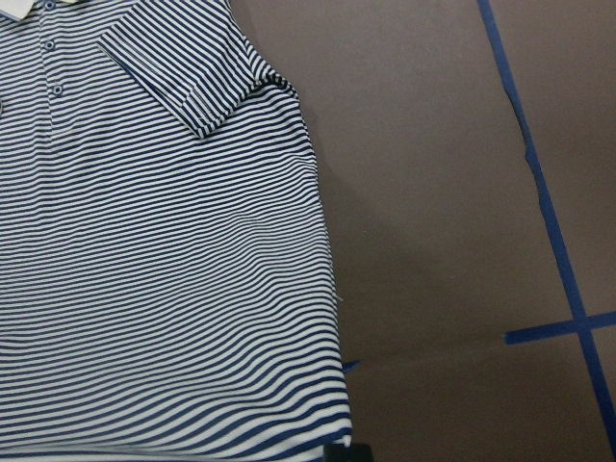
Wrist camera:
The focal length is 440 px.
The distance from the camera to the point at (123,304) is 13.8 inches.
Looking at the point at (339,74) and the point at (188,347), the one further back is the point at (339,74).
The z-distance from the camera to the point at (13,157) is 16.2 inches.
